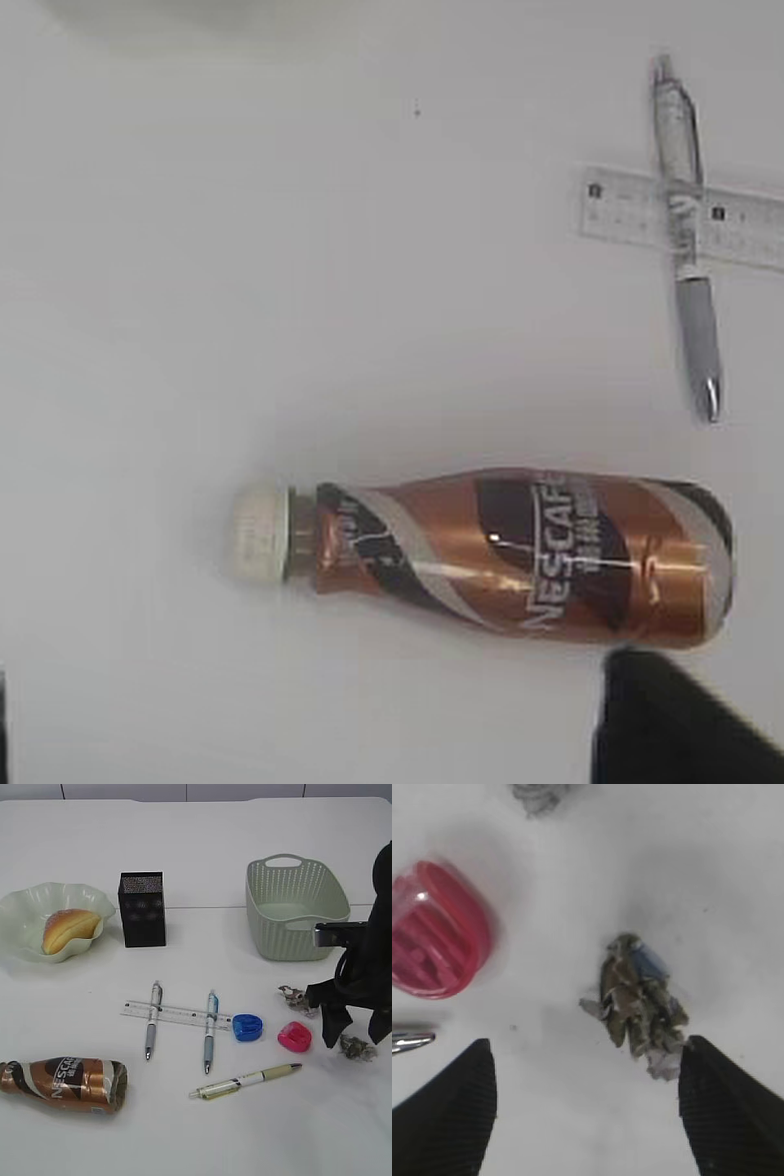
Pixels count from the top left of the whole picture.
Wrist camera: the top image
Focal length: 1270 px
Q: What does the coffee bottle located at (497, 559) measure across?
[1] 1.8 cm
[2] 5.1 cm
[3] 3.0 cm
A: [2] 5.1 cm
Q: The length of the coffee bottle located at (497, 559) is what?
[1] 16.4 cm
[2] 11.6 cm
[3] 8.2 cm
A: [1] 16.4 cm
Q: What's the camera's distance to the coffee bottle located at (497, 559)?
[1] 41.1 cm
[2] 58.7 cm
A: [1] 41.1 cm
